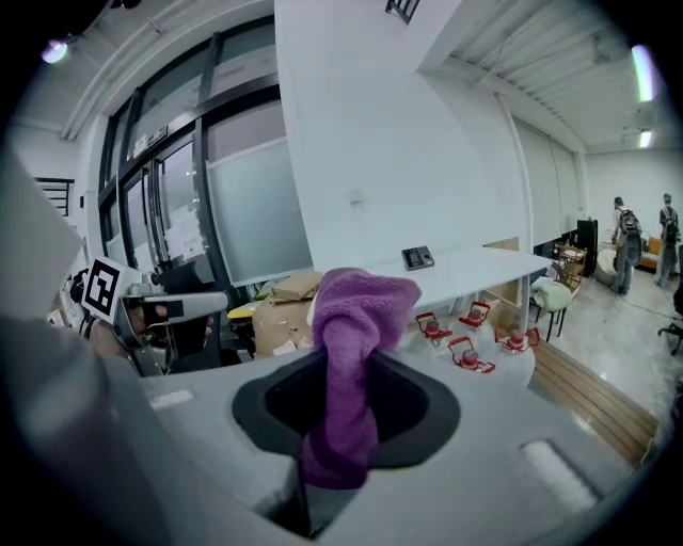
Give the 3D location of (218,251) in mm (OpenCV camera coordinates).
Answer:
(-1165, -185, 1279)

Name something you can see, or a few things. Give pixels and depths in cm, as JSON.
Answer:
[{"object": "purple cloth", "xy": [351, 351], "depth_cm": 9.4}, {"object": "keypad", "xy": [417, 258], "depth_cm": 84.2}]

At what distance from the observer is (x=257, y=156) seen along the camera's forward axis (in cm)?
118.7

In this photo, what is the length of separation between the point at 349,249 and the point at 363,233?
147 millimetres

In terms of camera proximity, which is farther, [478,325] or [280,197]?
[280,197]

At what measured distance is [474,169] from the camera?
3.333 ft

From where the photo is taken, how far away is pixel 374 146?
3.130 feet

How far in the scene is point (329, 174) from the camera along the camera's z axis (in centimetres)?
98.6

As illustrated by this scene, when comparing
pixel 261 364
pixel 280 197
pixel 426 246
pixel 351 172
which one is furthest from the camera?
pixel 280 197

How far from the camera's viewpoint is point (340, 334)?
98mm

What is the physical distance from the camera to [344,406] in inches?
3.52

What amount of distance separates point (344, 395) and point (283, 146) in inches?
66.70

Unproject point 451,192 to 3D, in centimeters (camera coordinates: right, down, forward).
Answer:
(85.2, -61.7, 105.3)

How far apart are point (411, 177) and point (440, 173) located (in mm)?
263

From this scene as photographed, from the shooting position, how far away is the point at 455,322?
72.7 cm

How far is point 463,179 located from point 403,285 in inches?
59.93

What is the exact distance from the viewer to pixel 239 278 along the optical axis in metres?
1.446

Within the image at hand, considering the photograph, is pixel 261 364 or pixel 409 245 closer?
pixel 261 364
